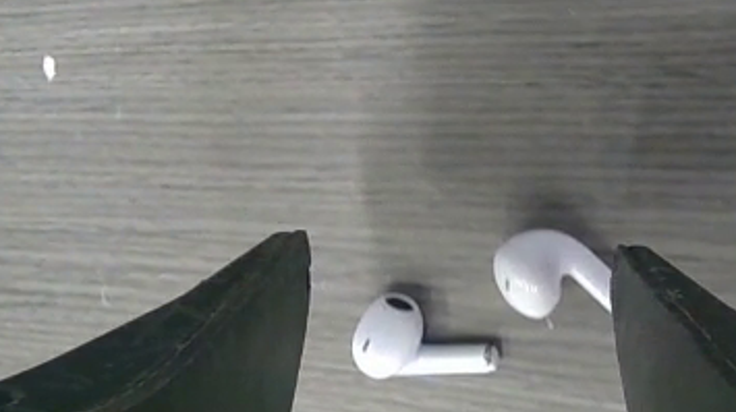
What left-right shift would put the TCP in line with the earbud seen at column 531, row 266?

Right: 1.5cm.

